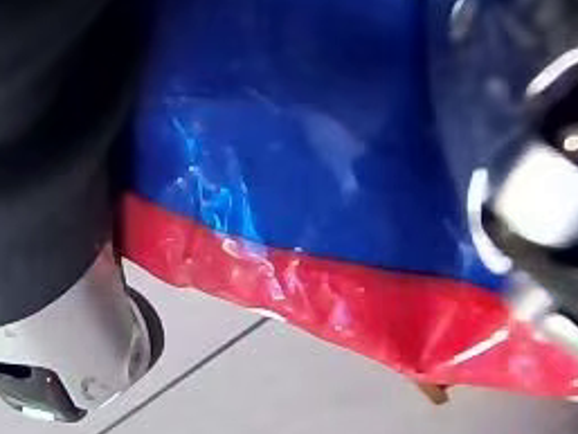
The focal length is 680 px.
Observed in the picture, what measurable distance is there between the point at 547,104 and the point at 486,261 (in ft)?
0.050

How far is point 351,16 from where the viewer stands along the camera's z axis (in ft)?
0.239

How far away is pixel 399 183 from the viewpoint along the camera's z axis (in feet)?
0.237

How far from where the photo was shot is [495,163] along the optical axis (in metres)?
0.056

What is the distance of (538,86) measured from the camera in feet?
0.174

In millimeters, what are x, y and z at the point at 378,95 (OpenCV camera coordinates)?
(8, -12, 72)

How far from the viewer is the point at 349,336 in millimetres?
85

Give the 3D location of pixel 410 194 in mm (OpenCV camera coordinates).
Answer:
(11, -2, 72)

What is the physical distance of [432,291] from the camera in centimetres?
7.5

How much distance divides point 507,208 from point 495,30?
1.3cm

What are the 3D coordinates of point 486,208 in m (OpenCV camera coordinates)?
(0.014, -0.001, 0.057)

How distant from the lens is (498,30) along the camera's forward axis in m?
0.056

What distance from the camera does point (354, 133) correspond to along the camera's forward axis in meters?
0.073

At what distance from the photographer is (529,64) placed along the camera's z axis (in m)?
0.054
